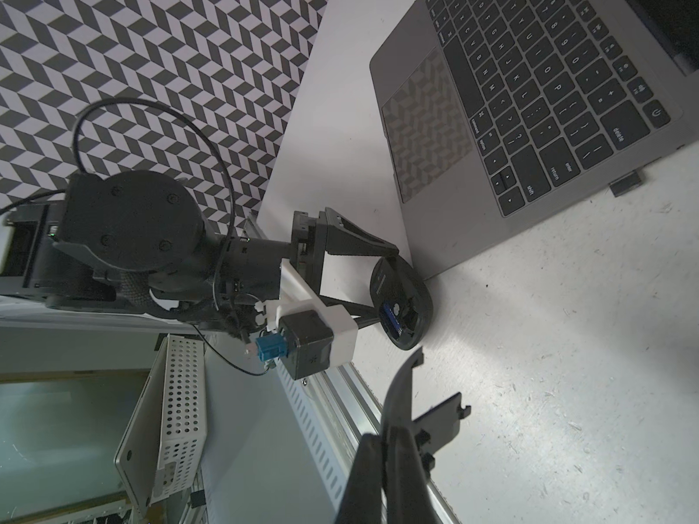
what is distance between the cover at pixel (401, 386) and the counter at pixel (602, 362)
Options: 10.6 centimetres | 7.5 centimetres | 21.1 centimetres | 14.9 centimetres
14.9 centimetres
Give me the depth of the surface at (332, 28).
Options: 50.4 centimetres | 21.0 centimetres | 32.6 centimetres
50.4 centimetres
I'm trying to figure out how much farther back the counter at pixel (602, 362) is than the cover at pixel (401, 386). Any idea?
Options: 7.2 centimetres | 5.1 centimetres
7.2 centimetres
